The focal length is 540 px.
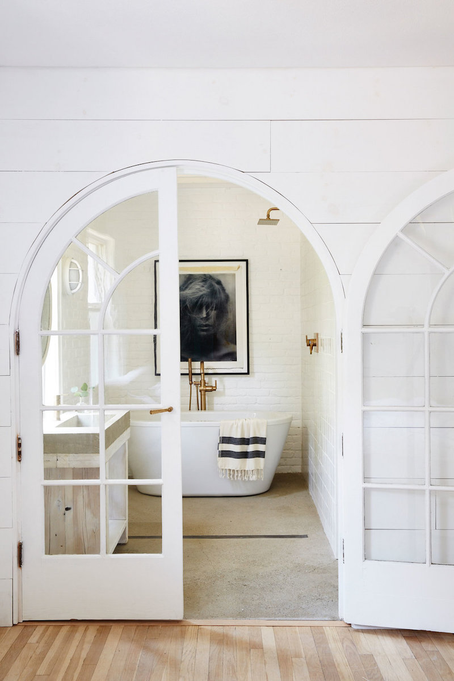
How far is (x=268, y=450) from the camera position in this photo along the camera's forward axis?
4359 mm

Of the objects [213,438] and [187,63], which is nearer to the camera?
[187,63]

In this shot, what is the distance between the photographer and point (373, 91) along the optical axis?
2.43 metres

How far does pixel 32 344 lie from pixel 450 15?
2.18 m

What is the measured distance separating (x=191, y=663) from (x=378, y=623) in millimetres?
842

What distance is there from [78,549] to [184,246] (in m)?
3.14

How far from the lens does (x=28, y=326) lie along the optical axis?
8.10 ft

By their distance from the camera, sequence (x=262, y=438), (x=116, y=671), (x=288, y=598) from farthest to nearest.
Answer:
(x=262, y=438), (x=288, y=598), (x=116, y=671)

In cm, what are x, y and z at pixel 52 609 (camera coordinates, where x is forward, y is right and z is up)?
(247, -80, -123)

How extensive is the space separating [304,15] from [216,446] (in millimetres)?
3107

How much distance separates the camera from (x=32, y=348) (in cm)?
247

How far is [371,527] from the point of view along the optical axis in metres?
2.42

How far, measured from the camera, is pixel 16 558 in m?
2.45

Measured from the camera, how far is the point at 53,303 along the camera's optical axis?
2.48 m

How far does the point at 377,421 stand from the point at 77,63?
81.7 inches

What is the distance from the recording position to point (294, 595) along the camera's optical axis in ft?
9.02

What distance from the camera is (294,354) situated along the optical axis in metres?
5.02

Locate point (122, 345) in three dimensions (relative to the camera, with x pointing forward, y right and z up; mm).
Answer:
(2473, -479, -22)

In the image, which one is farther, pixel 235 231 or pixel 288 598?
pixel 235 231

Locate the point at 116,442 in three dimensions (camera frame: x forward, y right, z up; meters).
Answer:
(2.53, -0.52, -0.48)

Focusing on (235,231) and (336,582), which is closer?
(336,582)

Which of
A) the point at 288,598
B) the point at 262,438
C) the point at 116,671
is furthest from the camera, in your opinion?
the point at 262,438

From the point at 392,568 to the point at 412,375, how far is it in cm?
86
